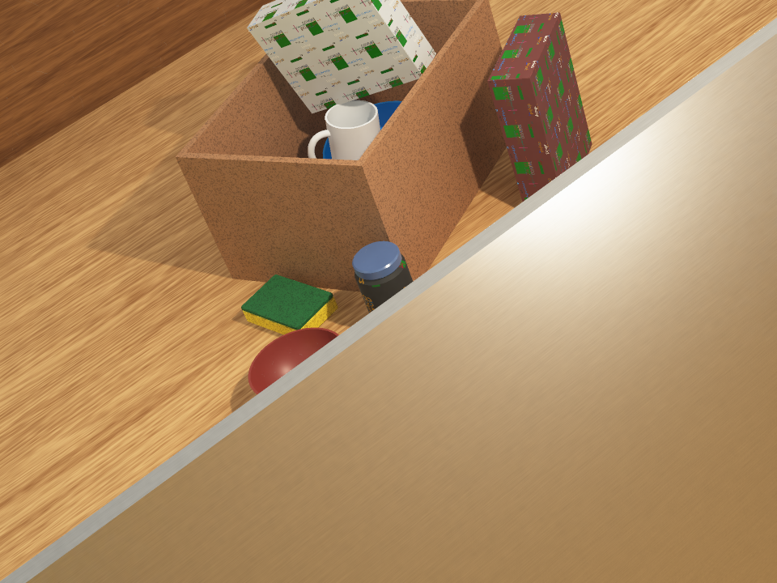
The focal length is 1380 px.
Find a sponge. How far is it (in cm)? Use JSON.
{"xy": [289, 305], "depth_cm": 187.2}
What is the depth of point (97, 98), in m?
2.544
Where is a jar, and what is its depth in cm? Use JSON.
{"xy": [380, 273], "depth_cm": 174.8}
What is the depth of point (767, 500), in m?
1.686
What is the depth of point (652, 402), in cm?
147.4
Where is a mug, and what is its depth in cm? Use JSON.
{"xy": [348, 129], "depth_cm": 194.5}
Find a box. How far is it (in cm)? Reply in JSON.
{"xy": [341, 47], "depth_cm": 191.4}
